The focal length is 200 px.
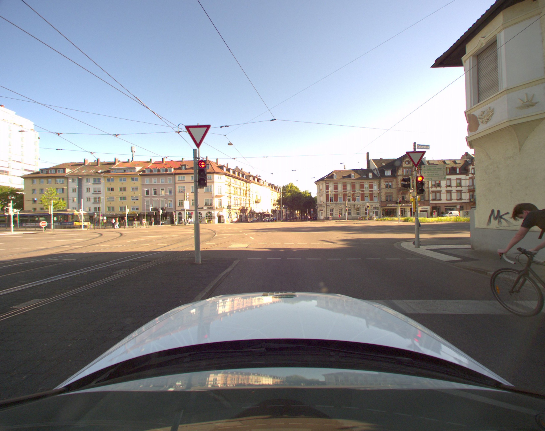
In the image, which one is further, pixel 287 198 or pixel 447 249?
pixel 287 198

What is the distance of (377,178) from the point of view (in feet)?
186

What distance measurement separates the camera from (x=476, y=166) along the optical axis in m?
7.47

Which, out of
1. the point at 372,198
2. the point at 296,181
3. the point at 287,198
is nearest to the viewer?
the point at 296,181

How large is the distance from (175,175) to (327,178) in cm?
4332

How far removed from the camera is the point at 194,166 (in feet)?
20.7

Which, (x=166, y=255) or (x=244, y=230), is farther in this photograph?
(x=244, y=230)

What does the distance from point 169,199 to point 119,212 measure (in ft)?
48.6

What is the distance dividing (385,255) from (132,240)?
14633 mm

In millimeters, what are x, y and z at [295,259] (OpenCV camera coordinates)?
(642, 1507, 6914)

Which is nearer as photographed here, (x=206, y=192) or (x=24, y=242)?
(x=24, y=242)

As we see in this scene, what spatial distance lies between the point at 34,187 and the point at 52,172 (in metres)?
5.89

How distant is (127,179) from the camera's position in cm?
5852

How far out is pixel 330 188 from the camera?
5769 cm

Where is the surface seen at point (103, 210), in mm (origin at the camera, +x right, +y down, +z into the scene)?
(-49786, -1040, 58585)

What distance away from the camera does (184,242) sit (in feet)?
37.7

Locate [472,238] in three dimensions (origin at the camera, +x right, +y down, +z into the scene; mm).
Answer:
(7422, 915, 7701)

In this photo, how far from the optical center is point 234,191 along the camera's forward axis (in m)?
66.2

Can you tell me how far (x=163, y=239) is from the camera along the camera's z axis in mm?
13660

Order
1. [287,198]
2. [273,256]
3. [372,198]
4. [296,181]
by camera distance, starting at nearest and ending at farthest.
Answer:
[273,256]
[296,181]
[372,198]
[287,198]

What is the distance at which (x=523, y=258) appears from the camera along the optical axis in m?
3.00

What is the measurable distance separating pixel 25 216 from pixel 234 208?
42.4 meters

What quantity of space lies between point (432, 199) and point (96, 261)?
2789 inches
